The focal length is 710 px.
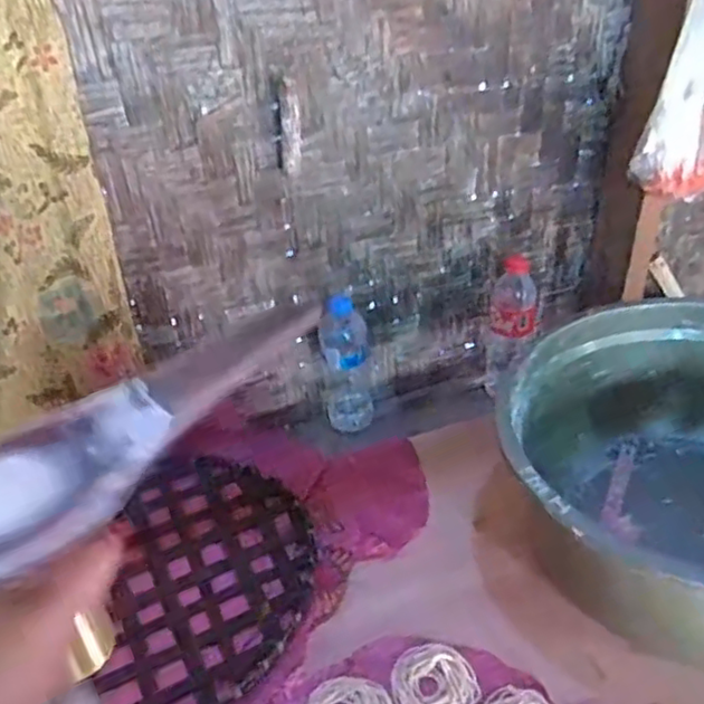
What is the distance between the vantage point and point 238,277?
38.09 inches

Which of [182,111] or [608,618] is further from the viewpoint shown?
[182,111]

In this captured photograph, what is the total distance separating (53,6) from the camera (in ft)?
2.375

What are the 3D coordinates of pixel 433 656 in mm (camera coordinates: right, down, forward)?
(76, 285, 644)

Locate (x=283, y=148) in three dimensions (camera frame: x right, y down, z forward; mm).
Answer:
(-81, -245, 884)

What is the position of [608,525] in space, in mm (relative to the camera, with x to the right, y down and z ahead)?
(287, 195, 768)

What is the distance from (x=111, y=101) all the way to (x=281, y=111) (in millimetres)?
185

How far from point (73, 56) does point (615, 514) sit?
30.03 inches

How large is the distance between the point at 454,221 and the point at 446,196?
43 mm

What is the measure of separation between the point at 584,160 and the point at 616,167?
0.186ft

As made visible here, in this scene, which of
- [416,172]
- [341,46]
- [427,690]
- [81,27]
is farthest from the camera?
[416,172]

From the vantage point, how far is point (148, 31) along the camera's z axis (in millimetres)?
789

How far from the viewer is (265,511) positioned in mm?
810

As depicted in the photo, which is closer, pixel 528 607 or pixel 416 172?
pixel 528 607

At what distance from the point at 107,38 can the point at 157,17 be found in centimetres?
5.6

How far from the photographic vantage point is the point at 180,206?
89.9 centimetres

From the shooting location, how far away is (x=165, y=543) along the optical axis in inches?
30.70

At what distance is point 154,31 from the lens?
0.791 meters

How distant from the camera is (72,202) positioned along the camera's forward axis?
793 millimetres

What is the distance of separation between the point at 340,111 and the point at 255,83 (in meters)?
0.111

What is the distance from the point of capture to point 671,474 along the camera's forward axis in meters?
0.828

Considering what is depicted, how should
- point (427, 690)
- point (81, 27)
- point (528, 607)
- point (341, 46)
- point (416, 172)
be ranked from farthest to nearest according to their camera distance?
point (416, 172), point (341, 46), point (81, 27), point (528, 607), point (427, 690)
